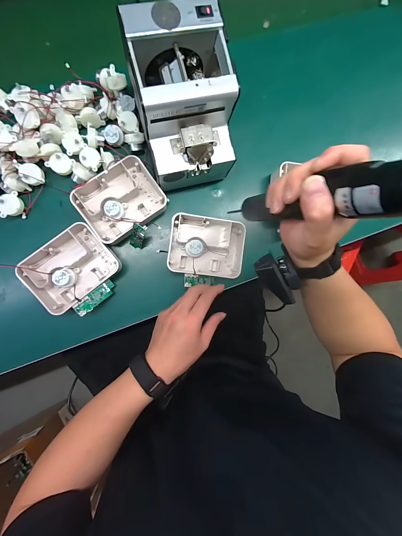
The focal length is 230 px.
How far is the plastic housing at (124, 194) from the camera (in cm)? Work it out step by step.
Edge pixels: (86, 222), (152, 177)
Physical size ≈ 13.5 cm
Size in pixels = sqrt((152 - 86)^2 + (222 - 177)^2) = 80 px
Distance = focal length * physical size / size in pixels = 230 * 13.5 / 80 = 38.8 cm
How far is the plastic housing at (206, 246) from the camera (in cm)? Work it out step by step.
Edge pixels: (169, 241), (243, 250)
Physical size ≈ 13.3 cm
Size in pixels = sqrt((243 - 169)^2 + (250 - 241)^2) = 75 px
Distance = focal length * physical size / size in pixels = 230 * 13.3 / 75 = 40.8 cm
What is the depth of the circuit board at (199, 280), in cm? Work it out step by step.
Edge pixels: (183, 281), (214, 281)
Physical size ≈ 5.3 cm
Size in pixels = 214 - 183 = 31 px
Distance = focal length * physical size / size in pixels = 230 * 5.3 / 31 = 39.3 cm
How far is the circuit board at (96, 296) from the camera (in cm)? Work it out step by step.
Edge pixels: (76, 313), (113, 283)
Physical size ≈ 7.9 cm
Size in pixels = sqrt((113 - 76)^2 + (313 - 283)^2) = 48 px
Distance = focal length * physical size / size in pixels = 230 * 7.9 / 48 = 37.9 cm
